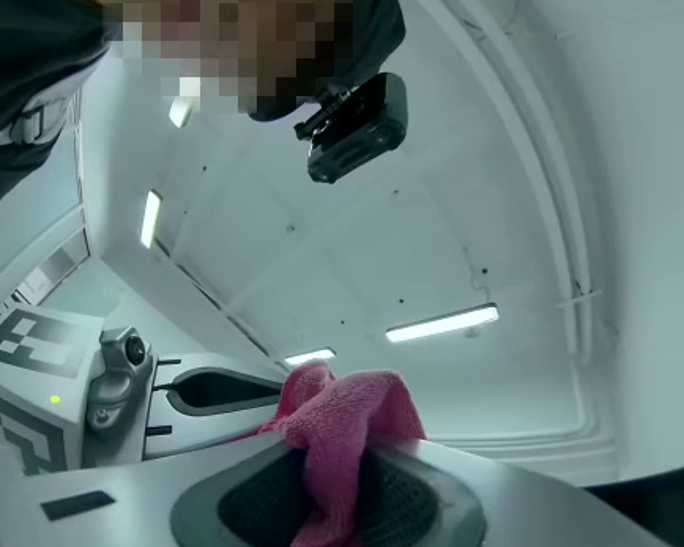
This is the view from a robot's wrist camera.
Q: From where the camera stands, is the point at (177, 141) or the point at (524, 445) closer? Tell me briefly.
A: Closer: the point at (524, 445)
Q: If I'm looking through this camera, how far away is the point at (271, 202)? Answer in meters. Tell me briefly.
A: I'd say 2.65 meters.
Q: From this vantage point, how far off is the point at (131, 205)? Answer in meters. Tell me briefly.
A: 3.01 meters from the camera.
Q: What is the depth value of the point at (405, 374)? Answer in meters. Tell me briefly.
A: Its depth is about 3.30 meters.
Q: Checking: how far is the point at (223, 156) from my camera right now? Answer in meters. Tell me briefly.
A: Its depth is about 2.54 meters.
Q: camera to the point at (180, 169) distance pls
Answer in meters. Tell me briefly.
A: The camera is 2.84 meters from the point at (180, 169).
